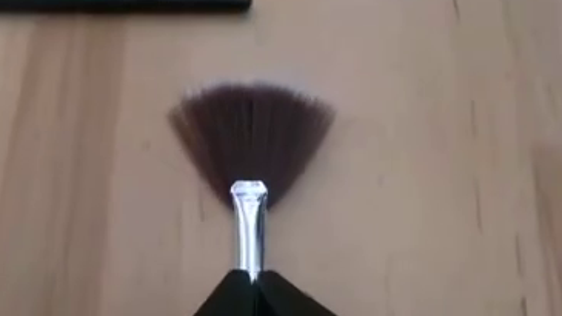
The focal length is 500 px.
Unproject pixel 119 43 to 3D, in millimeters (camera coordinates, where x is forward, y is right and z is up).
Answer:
(133, -44, 31)

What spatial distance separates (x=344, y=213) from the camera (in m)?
0.118

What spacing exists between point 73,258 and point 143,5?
7.2 cm

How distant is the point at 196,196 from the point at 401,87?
0.207 ft

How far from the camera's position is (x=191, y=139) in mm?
119

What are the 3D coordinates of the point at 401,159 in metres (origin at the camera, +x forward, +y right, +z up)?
(0.130, 0.029, -0.001)

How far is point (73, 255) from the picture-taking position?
0.104 m

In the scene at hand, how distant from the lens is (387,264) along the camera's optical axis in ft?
0.383

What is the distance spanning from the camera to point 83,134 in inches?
4.73

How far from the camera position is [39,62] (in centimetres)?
12.7

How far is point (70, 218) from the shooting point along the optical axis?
0.353 feet

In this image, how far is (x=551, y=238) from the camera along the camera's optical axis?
128 millimetres

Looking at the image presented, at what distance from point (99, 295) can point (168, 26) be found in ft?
0.246

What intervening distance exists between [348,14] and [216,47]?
0.039 metres

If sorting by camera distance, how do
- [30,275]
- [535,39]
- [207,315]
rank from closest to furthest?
[207,315] → [30,275] → [535,39]

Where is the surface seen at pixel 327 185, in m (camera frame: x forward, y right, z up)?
(0.120, 0.010, -0.007)

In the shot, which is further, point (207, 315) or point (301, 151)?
point (301, 151)

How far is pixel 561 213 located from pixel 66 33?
13.5 centimetres

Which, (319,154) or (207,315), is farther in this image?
(319,154)

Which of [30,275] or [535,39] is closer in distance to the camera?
[30,275]

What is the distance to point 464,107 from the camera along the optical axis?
0.140m

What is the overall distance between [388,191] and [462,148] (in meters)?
0.025

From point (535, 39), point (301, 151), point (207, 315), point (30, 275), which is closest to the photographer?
point (207, 315)
